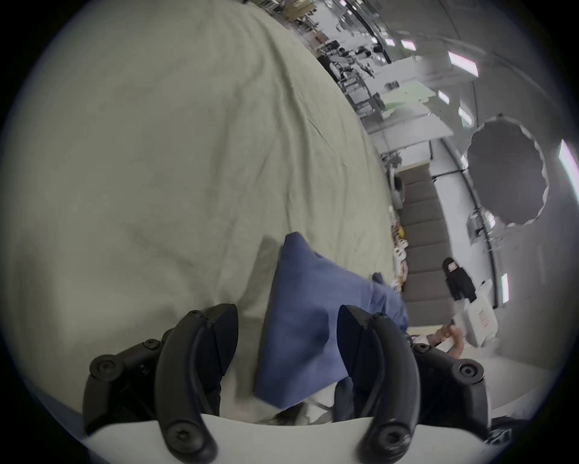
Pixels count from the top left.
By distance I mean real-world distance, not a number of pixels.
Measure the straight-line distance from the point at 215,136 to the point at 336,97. 58 centimeters
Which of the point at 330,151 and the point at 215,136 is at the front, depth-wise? The point at 215,136
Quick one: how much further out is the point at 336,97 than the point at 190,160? 38 centimeters
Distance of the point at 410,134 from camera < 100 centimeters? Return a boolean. False
